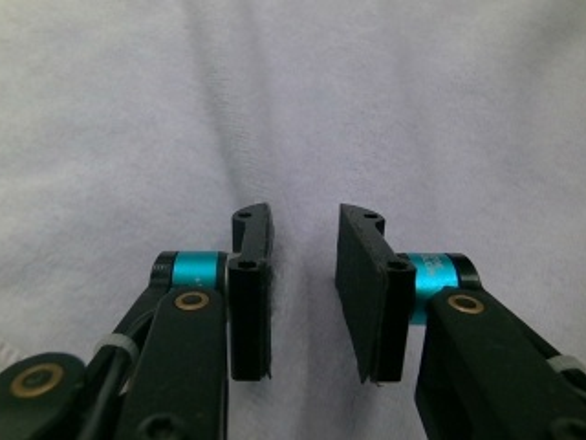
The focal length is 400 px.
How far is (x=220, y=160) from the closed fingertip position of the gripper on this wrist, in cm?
3.5

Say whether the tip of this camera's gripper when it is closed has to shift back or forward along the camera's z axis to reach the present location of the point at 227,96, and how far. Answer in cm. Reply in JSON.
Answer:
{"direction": "forward", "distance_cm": 2.3}

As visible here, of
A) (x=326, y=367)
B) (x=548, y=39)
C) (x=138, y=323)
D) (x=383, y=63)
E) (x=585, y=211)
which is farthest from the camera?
(x=548, y=39)

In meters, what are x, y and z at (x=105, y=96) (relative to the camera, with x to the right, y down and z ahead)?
(-0.065, -0.043, 0.133)

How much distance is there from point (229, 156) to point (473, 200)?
0.072m

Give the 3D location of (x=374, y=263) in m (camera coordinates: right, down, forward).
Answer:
(0.015, 0.008, 0.075)

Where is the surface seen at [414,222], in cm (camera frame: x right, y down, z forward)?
(3.3, 0.1, 11.2)

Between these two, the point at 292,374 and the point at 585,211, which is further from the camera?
the point at 585,211

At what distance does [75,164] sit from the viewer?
0.108 m

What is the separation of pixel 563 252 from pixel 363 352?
68 mm

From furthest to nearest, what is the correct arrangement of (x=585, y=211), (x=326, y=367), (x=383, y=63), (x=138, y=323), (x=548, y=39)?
(x=548, y=39) > (x=383, y=63) > (x=585, y=211) > (x=326, y=367) > (x=138, y=323)

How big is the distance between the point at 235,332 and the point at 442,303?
0.123ft

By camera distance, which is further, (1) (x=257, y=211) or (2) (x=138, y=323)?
(1) (x=257, y=211)

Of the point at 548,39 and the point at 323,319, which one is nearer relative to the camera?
the point at 323,319

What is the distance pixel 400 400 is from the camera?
8.6cm

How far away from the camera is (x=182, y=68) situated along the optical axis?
141mm

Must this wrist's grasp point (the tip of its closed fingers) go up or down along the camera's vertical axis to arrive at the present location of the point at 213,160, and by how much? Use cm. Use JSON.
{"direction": "up", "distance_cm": 2.6}

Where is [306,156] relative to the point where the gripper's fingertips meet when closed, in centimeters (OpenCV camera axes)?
(0.2, -2.6, 0.6)

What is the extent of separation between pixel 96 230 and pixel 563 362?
9.8 cm

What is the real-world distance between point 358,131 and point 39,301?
0.103 m

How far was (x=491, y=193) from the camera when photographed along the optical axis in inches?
4.78

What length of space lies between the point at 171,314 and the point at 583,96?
17.1 centimetres

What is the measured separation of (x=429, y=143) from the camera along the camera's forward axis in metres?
0.130

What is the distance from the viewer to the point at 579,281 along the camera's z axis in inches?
4.14

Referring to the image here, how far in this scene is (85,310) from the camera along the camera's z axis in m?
0.087

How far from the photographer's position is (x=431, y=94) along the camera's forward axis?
145 mm

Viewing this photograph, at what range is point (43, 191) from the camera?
97mm
